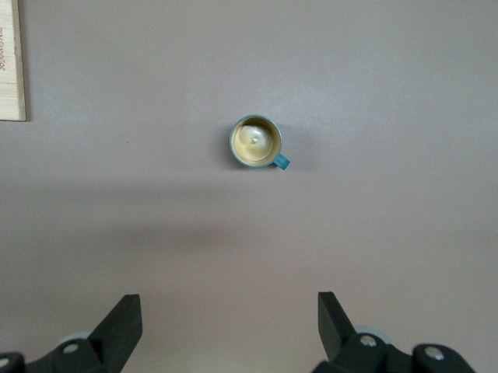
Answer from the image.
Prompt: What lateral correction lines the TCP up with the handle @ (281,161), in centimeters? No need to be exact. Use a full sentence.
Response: Seen from the wrist camera, the handle @ (281,161) is offset from the fingertips by 7 cm to the right.

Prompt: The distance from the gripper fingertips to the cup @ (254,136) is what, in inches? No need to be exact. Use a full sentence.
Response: Measured at the fingertips, my distance to the cup @ (254,136) is 17 in.

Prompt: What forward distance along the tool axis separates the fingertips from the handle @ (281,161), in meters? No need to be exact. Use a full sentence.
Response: Counting only the direction the gripper points, the handle @ (281,161) is ahead of the jaw tips by 0.39 m.

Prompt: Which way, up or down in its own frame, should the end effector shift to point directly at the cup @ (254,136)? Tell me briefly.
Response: It's up in the gripper's frame.

